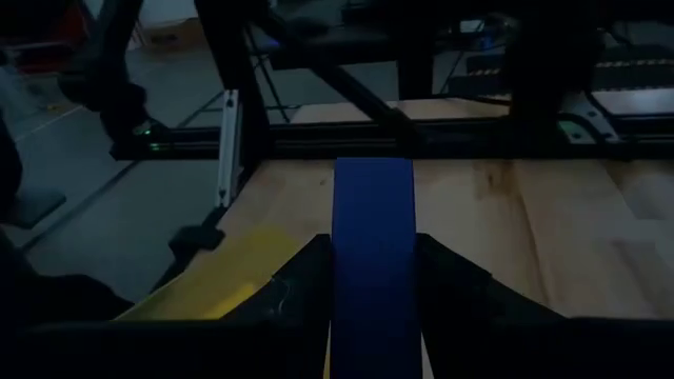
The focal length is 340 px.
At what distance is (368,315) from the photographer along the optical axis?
0.089 metres

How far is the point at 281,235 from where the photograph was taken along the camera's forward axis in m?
0.276

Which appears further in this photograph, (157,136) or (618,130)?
(157,136)

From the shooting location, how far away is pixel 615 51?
2.612m

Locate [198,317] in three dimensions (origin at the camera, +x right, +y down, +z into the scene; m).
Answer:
(-0.109, 0.098, 0.262)

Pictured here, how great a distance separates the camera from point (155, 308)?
244 mm

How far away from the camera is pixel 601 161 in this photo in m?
0.384

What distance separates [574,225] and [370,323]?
31.2 centimetres

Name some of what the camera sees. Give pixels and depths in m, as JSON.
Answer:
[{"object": "long blue block", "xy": [373, 200], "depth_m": 0.098}]

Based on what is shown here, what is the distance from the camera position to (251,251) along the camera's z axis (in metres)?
0.281

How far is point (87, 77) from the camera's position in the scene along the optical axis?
486 mm

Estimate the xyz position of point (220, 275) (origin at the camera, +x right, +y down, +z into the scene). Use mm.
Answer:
(-95, 67, 270)

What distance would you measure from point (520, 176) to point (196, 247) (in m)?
0.370

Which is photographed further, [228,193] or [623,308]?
[228,193]

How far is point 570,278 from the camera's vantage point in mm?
275

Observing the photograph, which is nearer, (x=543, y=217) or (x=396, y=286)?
(x=396, y=286)

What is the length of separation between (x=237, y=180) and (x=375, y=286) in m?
0.381

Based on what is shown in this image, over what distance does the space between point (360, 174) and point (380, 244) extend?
0.021 meters
